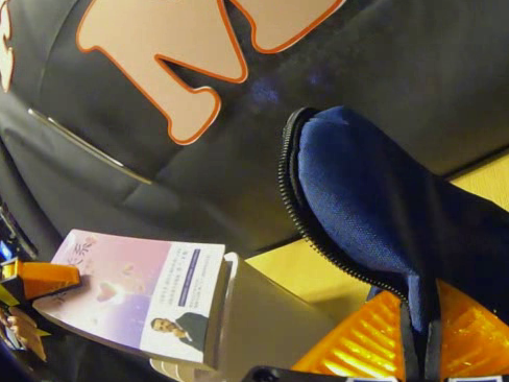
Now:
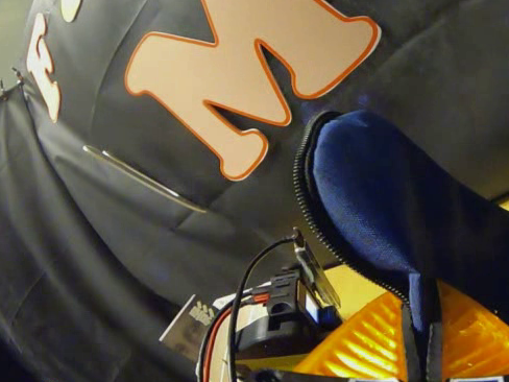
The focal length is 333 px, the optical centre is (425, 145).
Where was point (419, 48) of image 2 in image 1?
[390, 5]
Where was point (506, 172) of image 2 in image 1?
[472, 141]
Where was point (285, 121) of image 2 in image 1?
[240, 77]
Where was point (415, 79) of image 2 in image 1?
[383, 37]
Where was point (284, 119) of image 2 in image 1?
[239, 75]
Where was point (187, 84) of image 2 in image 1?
[140, 37]
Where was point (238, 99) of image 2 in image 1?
[192, 54]
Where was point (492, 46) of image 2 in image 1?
[466, 8]
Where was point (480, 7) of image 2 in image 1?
out of view
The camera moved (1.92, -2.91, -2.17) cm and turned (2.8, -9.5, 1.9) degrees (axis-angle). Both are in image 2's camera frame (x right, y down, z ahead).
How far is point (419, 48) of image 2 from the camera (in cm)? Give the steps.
Same point in image 1: (390, 5)
Lens distortion: too large to triangulate
Depth: about 34.9 cm
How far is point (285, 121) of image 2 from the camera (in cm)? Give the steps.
Same point in image 1: (240, 77)
Lens distortion: too large to triangulate
Depth: about 40.4 cm
